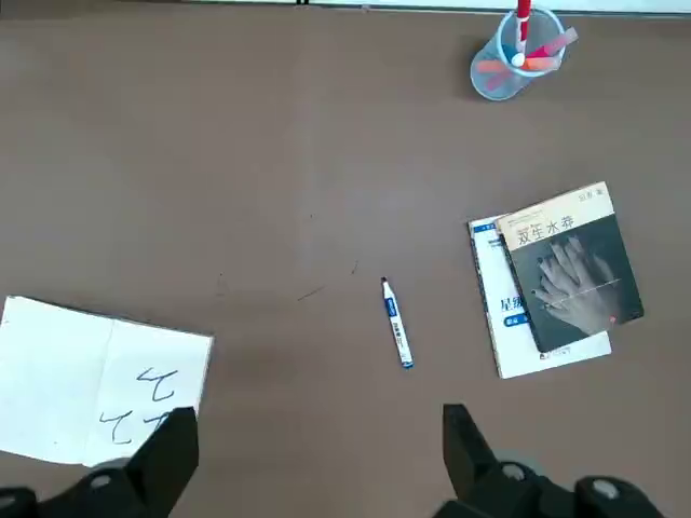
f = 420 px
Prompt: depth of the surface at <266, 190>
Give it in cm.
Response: 60.1 cm.

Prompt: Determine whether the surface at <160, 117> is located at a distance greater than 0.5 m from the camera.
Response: Yep.

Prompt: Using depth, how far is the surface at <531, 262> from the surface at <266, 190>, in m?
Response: 0.396 m.

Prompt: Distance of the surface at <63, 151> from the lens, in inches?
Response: 23.0 in.

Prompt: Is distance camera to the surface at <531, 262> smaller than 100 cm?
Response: Yep.

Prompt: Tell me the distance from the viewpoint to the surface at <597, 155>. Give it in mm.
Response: 626 mm.

